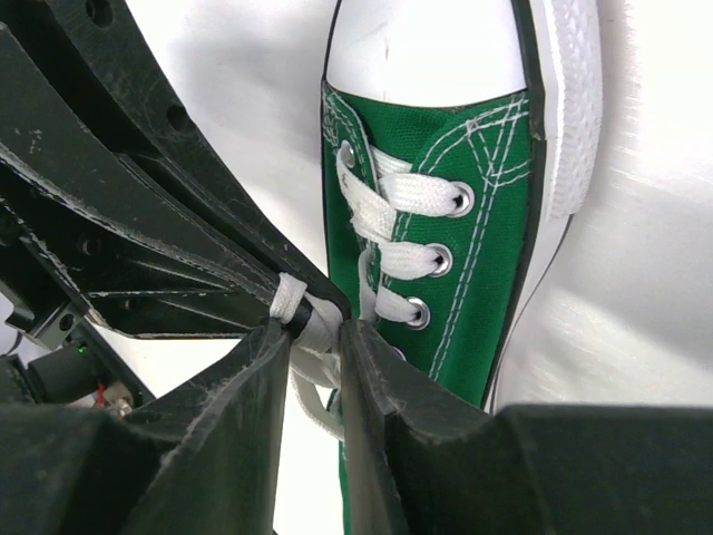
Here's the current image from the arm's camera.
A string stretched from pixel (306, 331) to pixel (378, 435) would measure 69 millimetres.
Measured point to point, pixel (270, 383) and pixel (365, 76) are 94 millimetres apart.
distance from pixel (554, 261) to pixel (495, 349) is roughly 36 millimetres
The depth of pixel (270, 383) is 110 millimetres.
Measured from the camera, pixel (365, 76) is 144 millimetres away.
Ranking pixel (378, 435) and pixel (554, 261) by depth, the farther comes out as pixel (554, 261).
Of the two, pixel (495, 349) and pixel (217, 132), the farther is pixel (217, 132).
